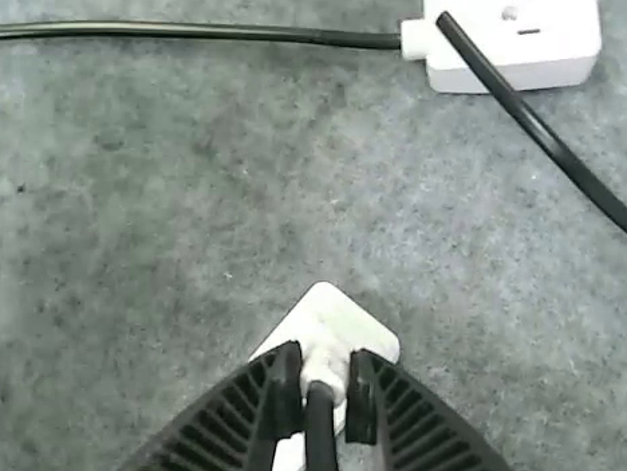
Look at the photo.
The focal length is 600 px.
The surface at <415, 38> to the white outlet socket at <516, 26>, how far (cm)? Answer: 2.9 centimetres
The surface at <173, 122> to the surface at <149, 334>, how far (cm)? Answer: 6.5 centimetres
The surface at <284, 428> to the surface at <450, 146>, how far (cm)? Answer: 11.0 centimetres
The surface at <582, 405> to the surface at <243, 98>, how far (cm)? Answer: 14.0 centimetres
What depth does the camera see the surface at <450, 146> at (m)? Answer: 0.190 metres
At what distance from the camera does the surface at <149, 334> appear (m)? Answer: 0.181 metres
